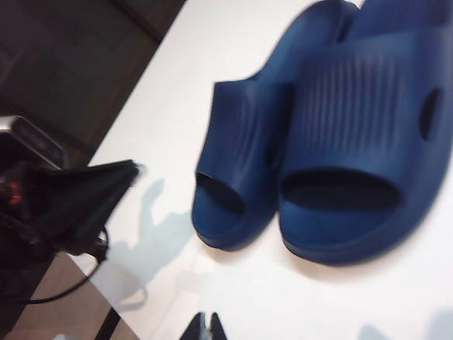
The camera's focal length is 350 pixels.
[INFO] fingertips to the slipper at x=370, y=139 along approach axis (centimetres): 14.2
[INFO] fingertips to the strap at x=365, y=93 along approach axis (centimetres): 16.1
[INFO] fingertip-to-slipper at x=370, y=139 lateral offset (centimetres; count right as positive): +8.7
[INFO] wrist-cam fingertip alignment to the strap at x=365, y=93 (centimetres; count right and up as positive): [+8.5, +1.4]
